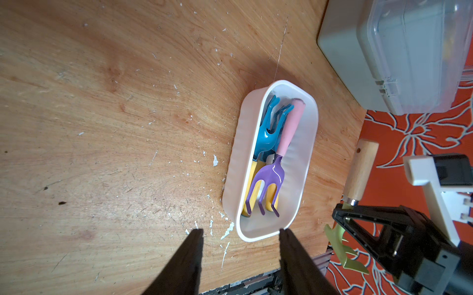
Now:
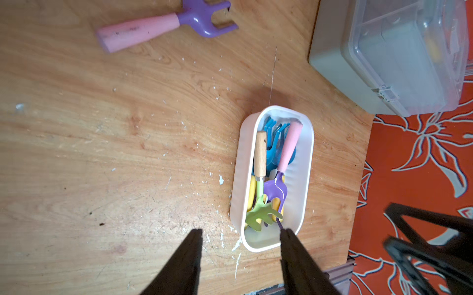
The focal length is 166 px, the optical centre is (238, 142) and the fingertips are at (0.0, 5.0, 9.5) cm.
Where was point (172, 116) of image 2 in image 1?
[162, 75]
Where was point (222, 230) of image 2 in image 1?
[212, 216]
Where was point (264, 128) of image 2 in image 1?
[267, 108]
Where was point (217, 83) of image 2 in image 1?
[220, 45]
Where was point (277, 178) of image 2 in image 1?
[276, 163]
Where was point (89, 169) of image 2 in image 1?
[44, 130]
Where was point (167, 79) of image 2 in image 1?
[159, 26]
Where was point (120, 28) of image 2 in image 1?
out of view
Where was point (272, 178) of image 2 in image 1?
[269, 164]
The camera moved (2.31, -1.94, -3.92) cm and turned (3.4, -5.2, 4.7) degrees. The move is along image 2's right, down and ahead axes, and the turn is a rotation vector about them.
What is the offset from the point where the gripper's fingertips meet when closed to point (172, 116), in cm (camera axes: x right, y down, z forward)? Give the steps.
Match in image 1: (162, 75)
Lens distortion: small, but non-square pixels can throw off triangulation
Depth ≈ 26.0 cm
Right of the camera ≈ -10.5 cm
Down from the camera ≈ -3.9 cm
Offset = (right, down, depth) − fingertips = (-10.5, -3.9, 26.0) − (0.0, 5.0, 9.5) = (-10.5, -8.9, 16.5) cm
Between the fingers? no
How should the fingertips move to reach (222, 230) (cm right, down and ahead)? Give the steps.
Match in image 1: (212, 216)
Lens distortion: small
With the camera's turn undone = (212, 216) rotated by (-3.4, 5.2, -4.7) degrees = (233, 229)
Disparity in x = 233 − 222 = 11 px
Pixels from centre = 233 − 238 = -5 px
Depth = (focal length × move right − pixels from centre × move ahead) / disparity = (166 × 2.31 − (-5) × (-3.92)) / 11 = (383.46 − 19.6) / 11 = 363.86 / 11 = 33.1 cm
Right of the camera ≈ -3.2 cm
Down from the camera ≈ 16.4 cm
Offset = (right, down, depth) − fingertips = (-3.2, 16.4, 33.1) − (0.0, 5.0, 9.5) = (-3.2, 11.4, 23.6) cm
Between the fingers? no
